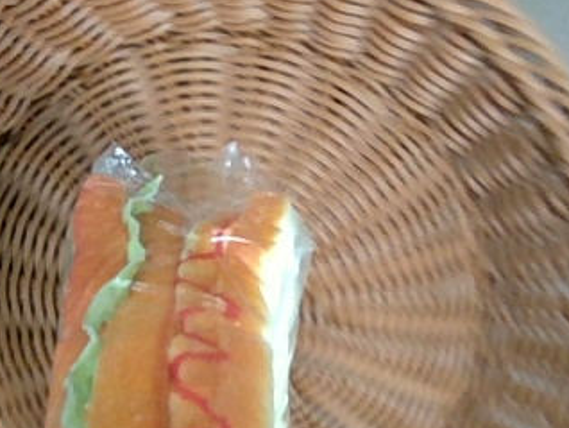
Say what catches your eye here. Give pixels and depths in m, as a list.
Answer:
- wrapped sandwich [172, 362]: 0.117 m

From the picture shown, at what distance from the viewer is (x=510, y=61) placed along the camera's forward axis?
0.231 metres

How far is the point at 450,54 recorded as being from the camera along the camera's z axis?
0.245 meters

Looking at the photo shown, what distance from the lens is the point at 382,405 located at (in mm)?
286

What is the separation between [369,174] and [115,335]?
16.9 centimetres

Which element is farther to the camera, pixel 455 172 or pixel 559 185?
pixel 455 172

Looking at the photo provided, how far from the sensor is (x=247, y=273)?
0.138m

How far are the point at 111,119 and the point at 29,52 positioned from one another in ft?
0.131

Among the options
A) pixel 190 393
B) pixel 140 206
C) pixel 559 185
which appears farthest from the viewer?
pixel 559 185

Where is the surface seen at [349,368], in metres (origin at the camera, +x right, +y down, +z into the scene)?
(0.026, 0.062, 0.281)

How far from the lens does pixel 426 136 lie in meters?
0.278

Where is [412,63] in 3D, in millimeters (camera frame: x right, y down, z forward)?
(46, -54, 257)

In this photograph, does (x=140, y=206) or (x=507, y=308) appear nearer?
(x=140, y=206)

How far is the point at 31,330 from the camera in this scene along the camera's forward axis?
27.5 cm

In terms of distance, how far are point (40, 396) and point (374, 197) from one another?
0.522ft

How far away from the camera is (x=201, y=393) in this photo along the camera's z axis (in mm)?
113

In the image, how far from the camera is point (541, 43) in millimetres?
233

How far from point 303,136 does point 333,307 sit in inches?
2.69
